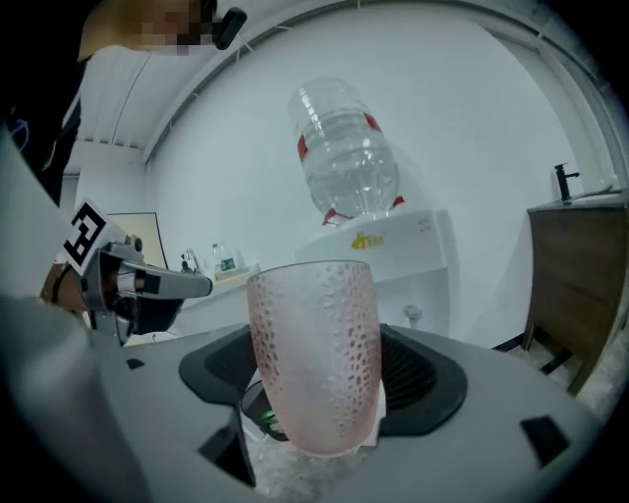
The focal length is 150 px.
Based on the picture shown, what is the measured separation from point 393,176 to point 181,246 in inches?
63.67

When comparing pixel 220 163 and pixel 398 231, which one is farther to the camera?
pixel 220 163

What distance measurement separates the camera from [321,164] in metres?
0.300

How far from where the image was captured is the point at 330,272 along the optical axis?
0.063 meters

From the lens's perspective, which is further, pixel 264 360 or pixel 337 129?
pixel 337 129

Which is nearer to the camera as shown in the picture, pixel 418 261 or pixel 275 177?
pixel 418 261

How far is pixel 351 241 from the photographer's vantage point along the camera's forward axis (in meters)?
0.250

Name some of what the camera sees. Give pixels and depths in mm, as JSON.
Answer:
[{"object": "pink dimpled cup", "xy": [314, 354], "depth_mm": 55}]

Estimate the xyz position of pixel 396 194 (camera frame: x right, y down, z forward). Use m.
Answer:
(0.194, -0.137, 0.316)

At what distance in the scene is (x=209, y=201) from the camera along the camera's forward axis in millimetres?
868

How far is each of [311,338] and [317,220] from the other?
22.83 inches

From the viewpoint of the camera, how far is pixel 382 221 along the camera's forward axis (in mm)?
226

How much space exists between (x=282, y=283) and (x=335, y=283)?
0.075 ft

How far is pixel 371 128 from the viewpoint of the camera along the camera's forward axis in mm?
267

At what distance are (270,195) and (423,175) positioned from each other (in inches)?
26.07

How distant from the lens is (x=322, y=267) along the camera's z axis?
63 mm

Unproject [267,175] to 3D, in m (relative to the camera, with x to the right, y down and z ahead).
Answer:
(-0.238, -0.381, 0.678)

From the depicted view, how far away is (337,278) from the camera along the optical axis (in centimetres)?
6.4
